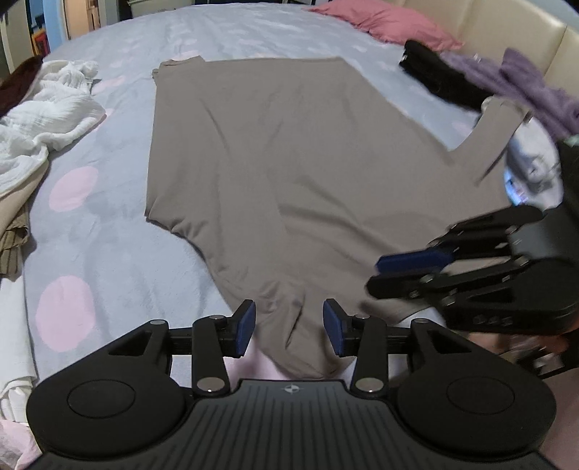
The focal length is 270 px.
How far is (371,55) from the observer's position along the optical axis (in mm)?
617

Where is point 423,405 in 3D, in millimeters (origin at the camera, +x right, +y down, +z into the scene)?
(30, 37, 47)

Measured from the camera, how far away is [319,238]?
0.235 m

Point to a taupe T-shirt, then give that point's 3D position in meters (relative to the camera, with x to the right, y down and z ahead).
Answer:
(289, 162), at (-0.002, -0.085, 0.285)

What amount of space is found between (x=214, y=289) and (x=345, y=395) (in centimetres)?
16.3

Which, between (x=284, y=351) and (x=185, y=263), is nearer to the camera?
(x=284, y=351)

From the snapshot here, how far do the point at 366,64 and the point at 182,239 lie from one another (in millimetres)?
618

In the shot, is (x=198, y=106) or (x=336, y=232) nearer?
(x=336, y=232)

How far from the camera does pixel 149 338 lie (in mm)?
85

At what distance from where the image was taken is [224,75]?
0.391m

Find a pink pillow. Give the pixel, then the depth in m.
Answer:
[391,21], 0.778 m

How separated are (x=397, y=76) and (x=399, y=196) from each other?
45.9 cm

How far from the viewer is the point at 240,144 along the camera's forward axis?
290 mm

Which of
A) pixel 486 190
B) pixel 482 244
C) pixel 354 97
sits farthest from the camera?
pixel 354 97

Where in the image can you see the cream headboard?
(507, 28)

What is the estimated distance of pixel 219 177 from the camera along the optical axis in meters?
0.257

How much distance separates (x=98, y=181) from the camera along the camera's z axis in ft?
0.783

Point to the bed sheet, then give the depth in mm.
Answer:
[108, 235], 210 mm

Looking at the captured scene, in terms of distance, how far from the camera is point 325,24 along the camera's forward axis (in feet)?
2.728

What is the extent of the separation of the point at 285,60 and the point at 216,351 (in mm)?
562

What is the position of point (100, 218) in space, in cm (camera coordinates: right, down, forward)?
(-18.8, -2.2, 21.7)
